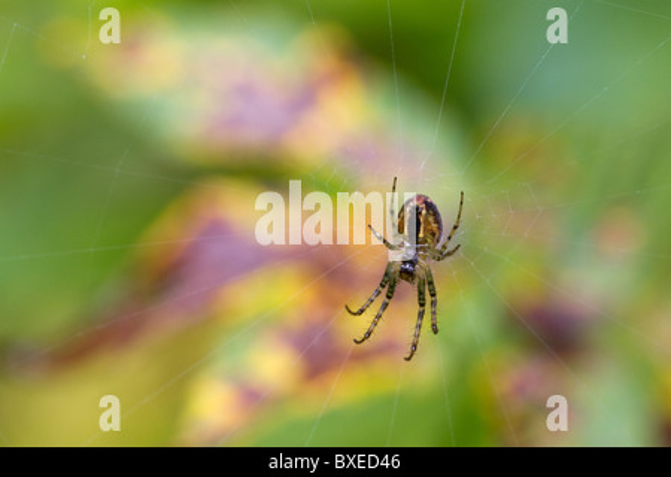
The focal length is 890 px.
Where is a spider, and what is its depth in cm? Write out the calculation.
Position in the image: (412, 258)
Edge pixels: (406, 359), (428, 198)
Apparent size = √((428 − 406)² + (359 − 198)²) = 162 px
Real size ≈ 1.3 cm
Distance = focal length × real size ÷ apparent size = 890 × 1.3 ÷ 162 = 7.1 cm
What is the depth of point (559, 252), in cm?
6.3
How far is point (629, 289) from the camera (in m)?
0.062
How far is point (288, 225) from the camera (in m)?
0.063
